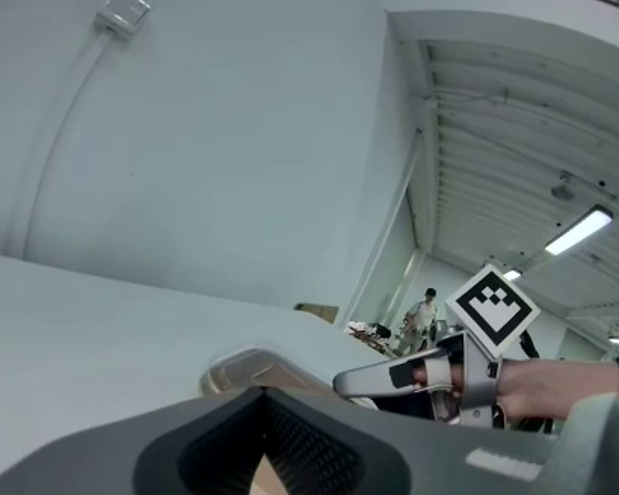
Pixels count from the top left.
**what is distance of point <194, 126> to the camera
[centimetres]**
46.8

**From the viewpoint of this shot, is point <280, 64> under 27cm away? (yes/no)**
no

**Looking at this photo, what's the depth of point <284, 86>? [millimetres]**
653

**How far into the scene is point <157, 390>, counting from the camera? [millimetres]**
184

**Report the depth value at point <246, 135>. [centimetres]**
60.1

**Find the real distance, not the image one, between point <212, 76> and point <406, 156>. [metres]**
1.896

